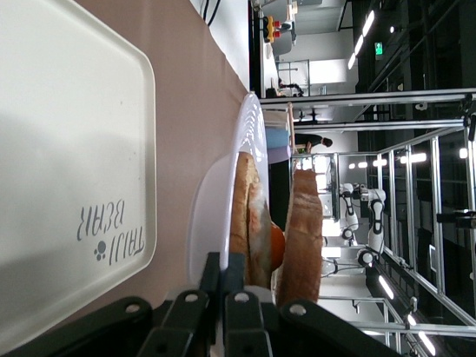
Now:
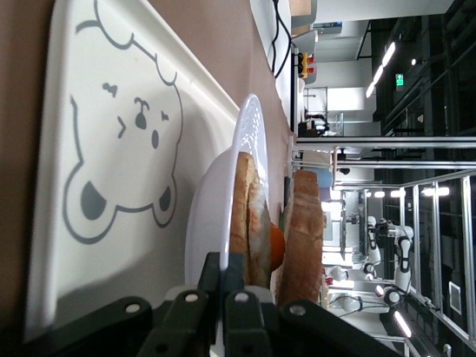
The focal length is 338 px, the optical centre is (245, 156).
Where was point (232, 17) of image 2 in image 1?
out of view
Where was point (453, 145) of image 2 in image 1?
[411, 100]
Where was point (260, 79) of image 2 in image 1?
[173, 17]
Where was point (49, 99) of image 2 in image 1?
out of view
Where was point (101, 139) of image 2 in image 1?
out of view
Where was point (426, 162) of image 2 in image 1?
[393, 123]
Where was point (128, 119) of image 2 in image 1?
out of view
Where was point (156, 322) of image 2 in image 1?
on the gripper
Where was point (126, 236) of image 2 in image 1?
out of view
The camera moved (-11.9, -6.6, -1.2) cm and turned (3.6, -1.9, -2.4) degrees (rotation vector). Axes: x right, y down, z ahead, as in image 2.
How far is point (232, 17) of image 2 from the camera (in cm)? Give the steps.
Same point in image 1: out of view, so can't triangulate
Depth by eye ≈ 37.8 cm
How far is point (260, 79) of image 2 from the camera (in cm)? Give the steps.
Same point in image 1: (173, 17)
Lens distortion: small
Without the rotation = (173, 17) rotated by (-3.6, 1.9, 2.4) degrees = (191, 39)
Disparity in x = 191 − 260 = -69 px
Pixels from centre = 191 − 245 = -54 px
Depth = (focal length × move right − pixels from centre × move ahead) / disparity = (338 × (-11.9) − (-54) × (-1.2)) / (-69) = (-4022.2 − 64.8) / (-69) = -4087 / (-69) = 59.2 cm
